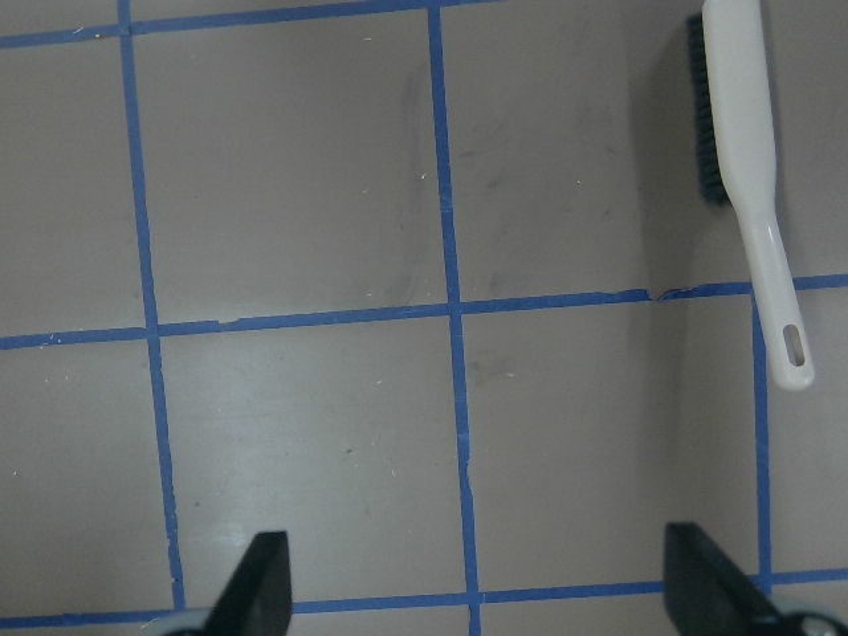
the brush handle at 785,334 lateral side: Right
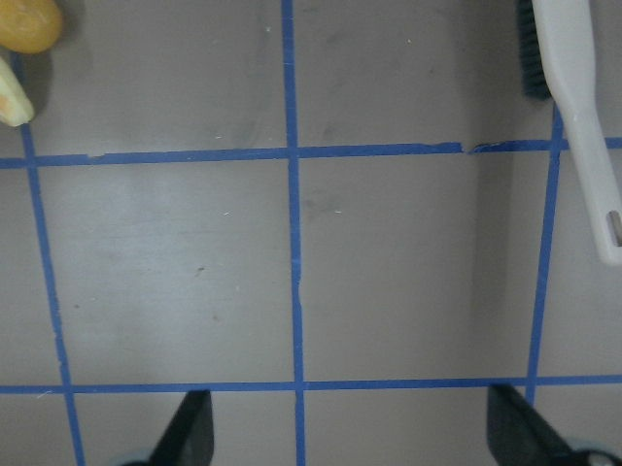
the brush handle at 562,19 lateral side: Right
